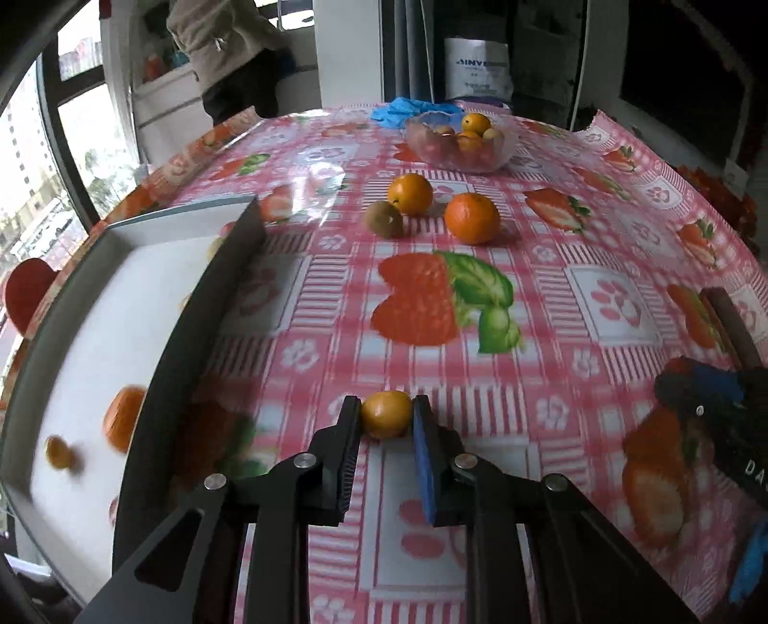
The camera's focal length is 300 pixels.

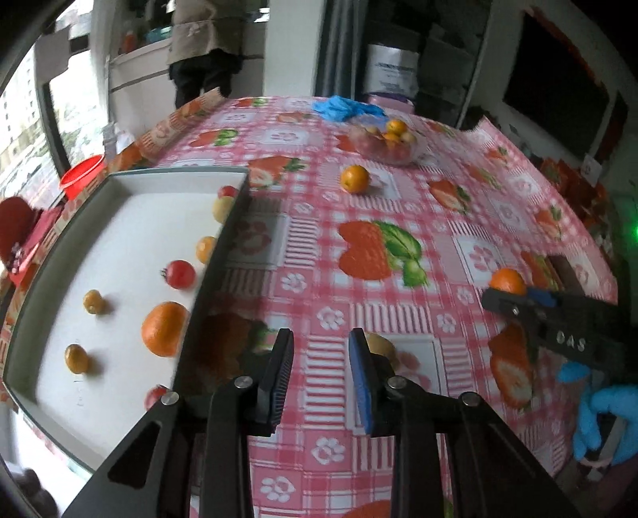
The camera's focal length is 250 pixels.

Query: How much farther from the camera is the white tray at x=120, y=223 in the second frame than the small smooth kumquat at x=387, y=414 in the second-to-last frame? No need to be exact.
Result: 4 inches
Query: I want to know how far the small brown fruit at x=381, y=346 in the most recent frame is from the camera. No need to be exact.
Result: approximately 6 inches
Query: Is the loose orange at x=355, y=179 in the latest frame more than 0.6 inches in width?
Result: yes
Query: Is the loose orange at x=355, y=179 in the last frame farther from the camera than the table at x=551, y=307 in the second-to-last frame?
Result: yes
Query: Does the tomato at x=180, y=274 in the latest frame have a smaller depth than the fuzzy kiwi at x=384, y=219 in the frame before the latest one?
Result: yes
